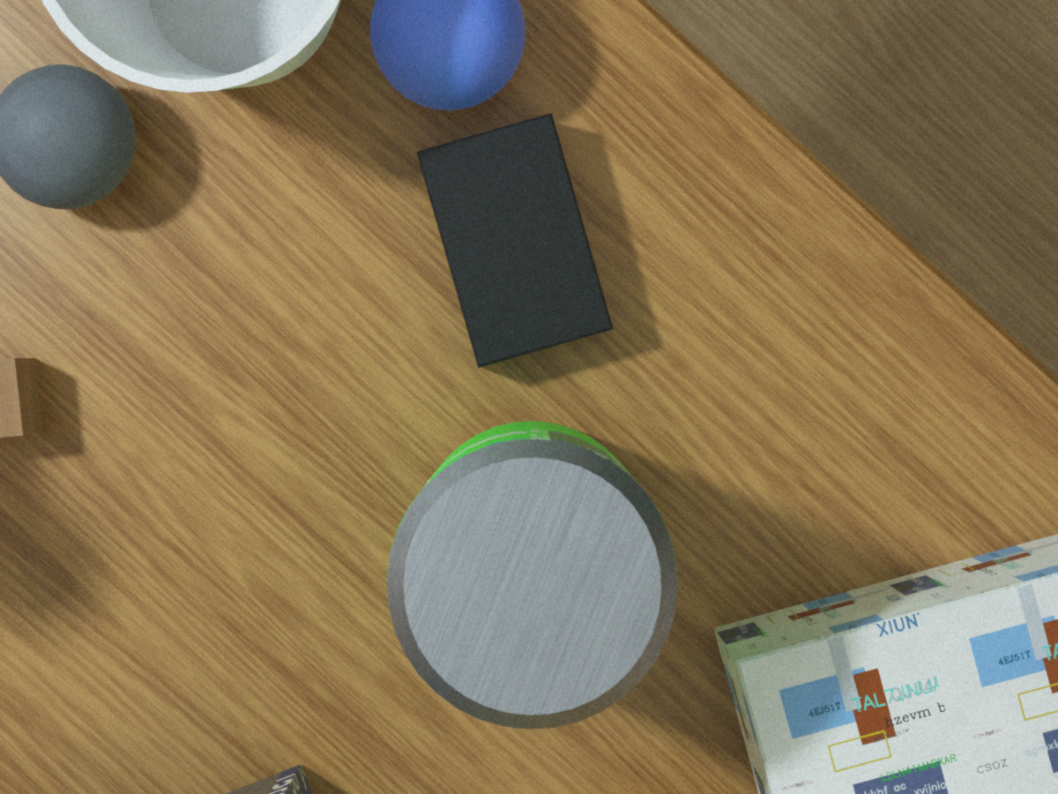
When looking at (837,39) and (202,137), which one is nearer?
(202,137)

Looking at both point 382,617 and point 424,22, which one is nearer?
point 424,22

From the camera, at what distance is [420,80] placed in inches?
20.04

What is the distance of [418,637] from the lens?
1.394ft

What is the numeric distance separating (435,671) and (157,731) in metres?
0.154

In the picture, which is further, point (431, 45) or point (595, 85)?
point (595, 85)

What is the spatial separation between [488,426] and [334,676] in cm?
8.5

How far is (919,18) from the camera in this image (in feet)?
4.751

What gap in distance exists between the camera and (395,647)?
21.55 inches

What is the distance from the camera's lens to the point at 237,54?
539 mm

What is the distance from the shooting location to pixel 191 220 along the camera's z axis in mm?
544

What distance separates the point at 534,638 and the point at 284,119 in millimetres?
193

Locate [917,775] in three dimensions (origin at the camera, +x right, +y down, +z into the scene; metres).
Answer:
(0.100, 0.098, 0.488)

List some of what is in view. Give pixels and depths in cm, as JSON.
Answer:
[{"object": "ball", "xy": [63, 137], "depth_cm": 50.5}]

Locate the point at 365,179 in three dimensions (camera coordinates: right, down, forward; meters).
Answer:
(-0.047, -0.063, 0.544)

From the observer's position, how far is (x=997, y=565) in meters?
0.521

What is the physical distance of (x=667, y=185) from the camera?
54.4 centimetres

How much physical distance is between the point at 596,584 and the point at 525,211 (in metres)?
0.137
